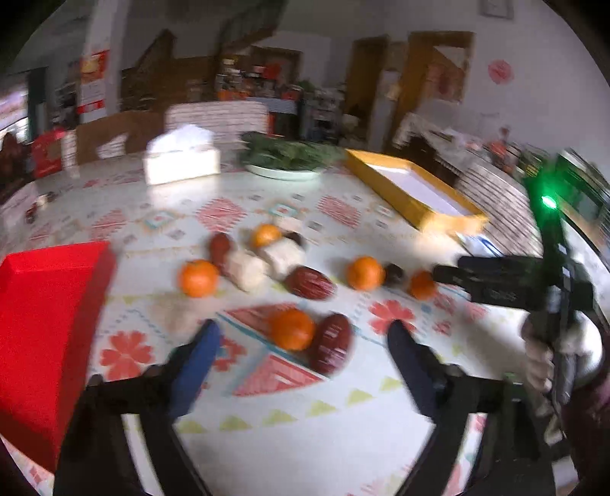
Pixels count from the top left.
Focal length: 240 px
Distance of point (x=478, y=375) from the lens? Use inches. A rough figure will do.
It's roughly 7 in from the lens.
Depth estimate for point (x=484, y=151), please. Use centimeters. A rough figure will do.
I'd say 112 cm.
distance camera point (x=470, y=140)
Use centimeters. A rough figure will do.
115 cm.
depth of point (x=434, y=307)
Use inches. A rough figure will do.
Roughly 10 in.
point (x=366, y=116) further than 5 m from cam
Nope.
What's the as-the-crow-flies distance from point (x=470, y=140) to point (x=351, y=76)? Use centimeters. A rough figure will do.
I get 292 cm.
